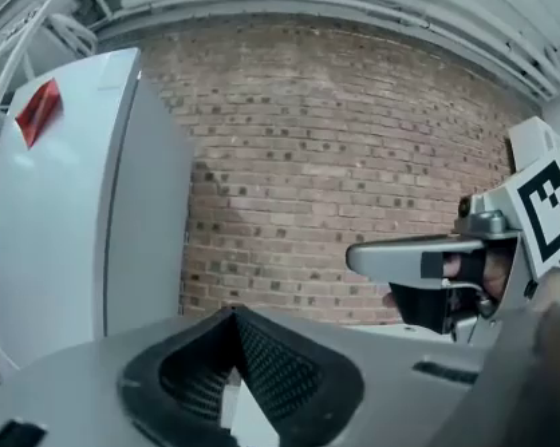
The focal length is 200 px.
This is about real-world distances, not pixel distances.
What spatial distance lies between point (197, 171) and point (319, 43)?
3.424 feet

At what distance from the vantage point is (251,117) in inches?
35.57

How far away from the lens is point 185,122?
0.866m

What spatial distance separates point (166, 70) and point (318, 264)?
1.336 m

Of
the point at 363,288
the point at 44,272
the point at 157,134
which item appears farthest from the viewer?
the point at 363,288

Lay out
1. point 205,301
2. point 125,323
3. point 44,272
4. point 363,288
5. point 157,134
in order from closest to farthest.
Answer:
point 44,272 → point 125,323 → point 157,134 → point 205,301 → point 363,288

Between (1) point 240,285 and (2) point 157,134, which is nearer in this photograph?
(2) point 157,134

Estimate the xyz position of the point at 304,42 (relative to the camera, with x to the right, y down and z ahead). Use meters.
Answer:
(0.204, -1.044, 0.951)

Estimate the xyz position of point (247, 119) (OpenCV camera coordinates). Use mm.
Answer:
(-143, -505, 901)

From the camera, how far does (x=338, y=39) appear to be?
976 millimetres

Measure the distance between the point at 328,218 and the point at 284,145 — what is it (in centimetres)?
39.3

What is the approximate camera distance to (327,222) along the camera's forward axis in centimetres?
92.9

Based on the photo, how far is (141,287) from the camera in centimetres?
45.9

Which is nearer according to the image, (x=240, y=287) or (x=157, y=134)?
(x=157, y=134)

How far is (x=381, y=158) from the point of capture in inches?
38.17

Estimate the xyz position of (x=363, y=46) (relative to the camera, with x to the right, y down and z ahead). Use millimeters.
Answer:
(579, -1058, 994)

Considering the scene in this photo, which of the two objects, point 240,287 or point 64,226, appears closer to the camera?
point 64,226

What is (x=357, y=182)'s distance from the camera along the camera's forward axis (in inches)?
37.41

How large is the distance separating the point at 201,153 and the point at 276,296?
75.3 centimetres

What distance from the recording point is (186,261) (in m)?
0.854

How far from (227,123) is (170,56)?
635 mm

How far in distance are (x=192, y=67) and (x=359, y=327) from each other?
1.607 m

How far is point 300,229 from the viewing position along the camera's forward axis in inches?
36.02
